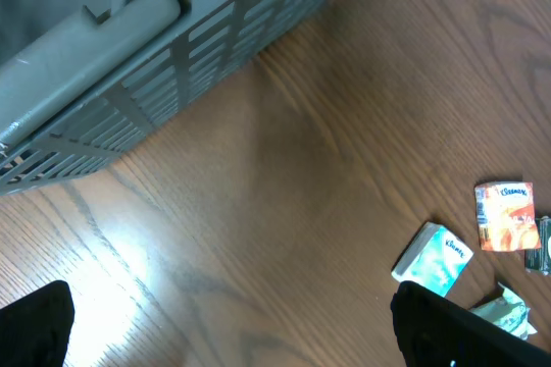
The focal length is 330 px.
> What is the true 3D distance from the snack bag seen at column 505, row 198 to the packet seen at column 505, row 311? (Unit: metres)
0.123 m
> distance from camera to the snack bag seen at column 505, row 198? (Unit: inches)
13.9 in
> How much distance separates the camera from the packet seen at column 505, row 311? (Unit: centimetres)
35.6 cm
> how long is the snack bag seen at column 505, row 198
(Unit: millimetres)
74 mm
